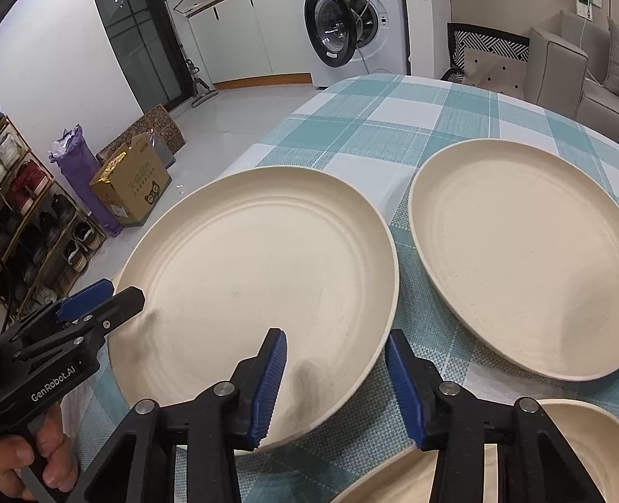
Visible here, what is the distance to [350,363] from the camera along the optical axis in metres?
0.123

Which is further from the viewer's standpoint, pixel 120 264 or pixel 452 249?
pixel 120 264

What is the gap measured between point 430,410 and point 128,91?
1783mm

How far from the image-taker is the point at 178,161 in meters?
1.388

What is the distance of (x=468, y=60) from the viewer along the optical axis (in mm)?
1257

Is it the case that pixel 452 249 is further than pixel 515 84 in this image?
No

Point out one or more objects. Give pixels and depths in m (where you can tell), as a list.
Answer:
- teal checked tablecloth (410,106): 0.291 m
- shoe rack (15,209)

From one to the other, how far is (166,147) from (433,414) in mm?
1649

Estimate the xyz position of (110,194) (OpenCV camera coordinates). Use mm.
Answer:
(-852, -257, 935)

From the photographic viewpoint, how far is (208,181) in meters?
1.155

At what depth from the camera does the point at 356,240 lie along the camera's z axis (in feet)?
0.547

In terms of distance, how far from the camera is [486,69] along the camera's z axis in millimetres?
1233

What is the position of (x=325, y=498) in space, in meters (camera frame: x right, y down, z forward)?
(0.004, 0.118, 0.092)

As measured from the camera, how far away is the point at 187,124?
5.825 feet

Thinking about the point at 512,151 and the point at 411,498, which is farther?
the point at 512,151

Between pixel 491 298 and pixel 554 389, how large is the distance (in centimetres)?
6.9

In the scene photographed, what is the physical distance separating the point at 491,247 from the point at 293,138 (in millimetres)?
227

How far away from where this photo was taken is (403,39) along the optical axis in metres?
1.031
